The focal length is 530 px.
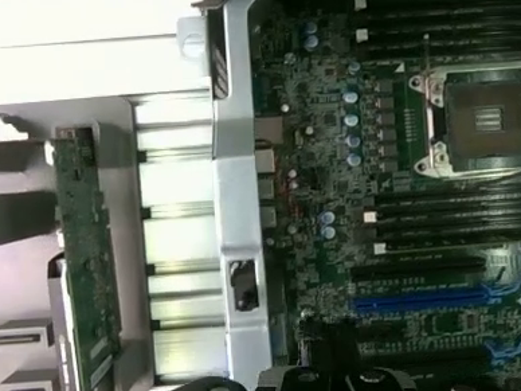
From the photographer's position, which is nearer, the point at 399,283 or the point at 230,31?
the point at 230,31

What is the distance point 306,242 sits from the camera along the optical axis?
13.93 inches

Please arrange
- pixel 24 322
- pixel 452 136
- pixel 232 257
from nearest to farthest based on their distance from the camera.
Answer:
pixel 232 257, pixel 452 136, pixel 24 322

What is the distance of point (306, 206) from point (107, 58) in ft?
0.567

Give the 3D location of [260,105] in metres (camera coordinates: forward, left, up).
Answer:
(0.347, -0.001, 0.059)

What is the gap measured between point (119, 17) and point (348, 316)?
259mm

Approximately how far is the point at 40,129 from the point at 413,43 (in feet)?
0.857

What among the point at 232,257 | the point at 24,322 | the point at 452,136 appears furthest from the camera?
the point at 24,322

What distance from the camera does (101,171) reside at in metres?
0.372

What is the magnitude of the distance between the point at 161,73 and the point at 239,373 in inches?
9.16

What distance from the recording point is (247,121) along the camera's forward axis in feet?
0.709

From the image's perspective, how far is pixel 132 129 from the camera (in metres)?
0.370

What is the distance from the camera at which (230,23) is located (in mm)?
217

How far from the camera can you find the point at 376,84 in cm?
34.4

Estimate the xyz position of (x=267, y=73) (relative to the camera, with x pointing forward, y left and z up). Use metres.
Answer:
(0.349, -0.005, 0.081)

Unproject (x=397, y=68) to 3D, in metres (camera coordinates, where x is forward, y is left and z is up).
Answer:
(0.344, -0.092, 0.085)

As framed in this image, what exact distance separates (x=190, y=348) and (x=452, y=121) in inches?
9.43

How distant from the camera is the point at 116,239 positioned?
0.375 metres

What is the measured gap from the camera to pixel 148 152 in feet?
1.232

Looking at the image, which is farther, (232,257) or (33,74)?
(33,74)

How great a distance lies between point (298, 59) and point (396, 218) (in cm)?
12.4

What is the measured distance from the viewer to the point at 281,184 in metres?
0.346

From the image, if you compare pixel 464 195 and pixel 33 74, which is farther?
pixel 33 74
